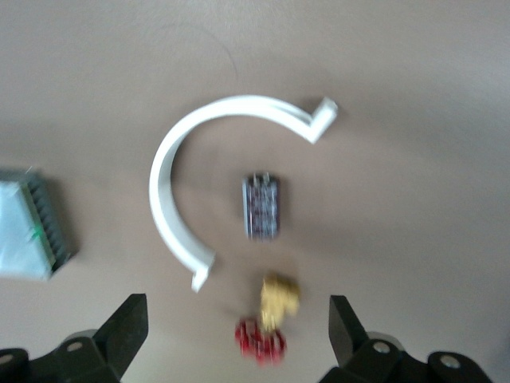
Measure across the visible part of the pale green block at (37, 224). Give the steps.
Physical span ≈ 10.4 cm
Edge pixels: (37, 171), (37, 279)
Span in the image = 279 − 171 = 108 px
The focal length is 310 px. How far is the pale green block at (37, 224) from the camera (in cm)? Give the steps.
Distance = focal length × physical span / span in the image = 310 × 10.4 / 108 = 29.9 cm
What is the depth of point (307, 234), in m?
0.272
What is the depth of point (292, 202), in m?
0.261
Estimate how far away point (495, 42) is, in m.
0.193
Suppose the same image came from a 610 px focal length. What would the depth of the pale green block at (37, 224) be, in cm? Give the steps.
Distance = focal length × physical span / span in the image = 610 × 10.4 / 108 = 58.7 cm
